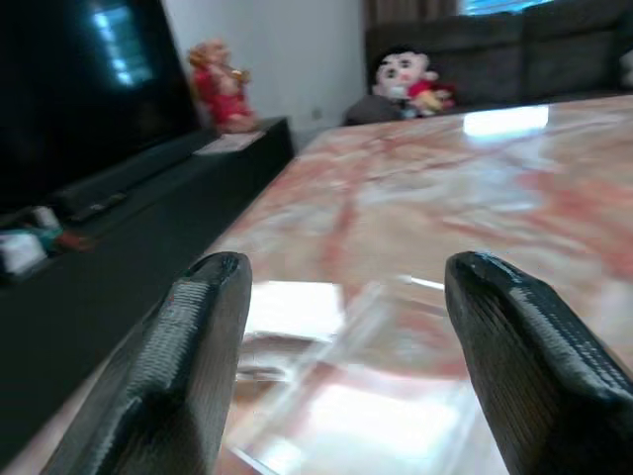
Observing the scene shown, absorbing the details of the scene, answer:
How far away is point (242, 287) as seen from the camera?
9.3 centimetres

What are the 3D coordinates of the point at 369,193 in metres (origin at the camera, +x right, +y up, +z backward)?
(0.069, 0.052, -0.541)

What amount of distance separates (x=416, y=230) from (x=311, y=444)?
0.859 ft

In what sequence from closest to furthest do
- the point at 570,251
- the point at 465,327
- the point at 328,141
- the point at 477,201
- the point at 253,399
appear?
the point at 465,327 < the point at 253,399 < the point at 570,251 < the point at 477,201 < the point at 328,141

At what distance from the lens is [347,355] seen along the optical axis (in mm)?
281

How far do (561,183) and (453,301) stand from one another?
456 millimetres

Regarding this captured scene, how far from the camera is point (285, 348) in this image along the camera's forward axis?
28.1cm

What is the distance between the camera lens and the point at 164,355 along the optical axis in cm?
5.8

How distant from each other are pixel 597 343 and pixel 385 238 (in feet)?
1.194

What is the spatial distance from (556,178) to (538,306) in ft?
1.608

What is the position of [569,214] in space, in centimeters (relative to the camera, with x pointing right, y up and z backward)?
(25.6, 1.7, -40.3)

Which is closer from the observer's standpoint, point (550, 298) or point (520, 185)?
point (550, 298)

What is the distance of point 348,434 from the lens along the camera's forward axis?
0.227 meters

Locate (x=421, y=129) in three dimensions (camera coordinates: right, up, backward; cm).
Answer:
(21.3, 21.0, -82.0)

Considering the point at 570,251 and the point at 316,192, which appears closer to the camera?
the point at 570,251

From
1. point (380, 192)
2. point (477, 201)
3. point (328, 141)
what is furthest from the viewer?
point (328, 141)

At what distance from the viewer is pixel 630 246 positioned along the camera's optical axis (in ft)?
1.106

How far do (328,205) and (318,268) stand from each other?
0.509 feet

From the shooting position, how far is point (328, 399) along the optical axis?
0.252 meters

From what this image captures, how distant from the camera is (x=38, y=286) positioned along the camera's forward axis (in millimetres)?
888

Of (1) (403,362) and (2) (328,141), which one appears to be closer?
(1) (403,362)

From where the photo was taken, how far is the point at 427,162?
23.98 inches

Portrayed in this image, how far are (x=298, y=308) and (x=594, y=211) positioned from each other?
0.317 metres
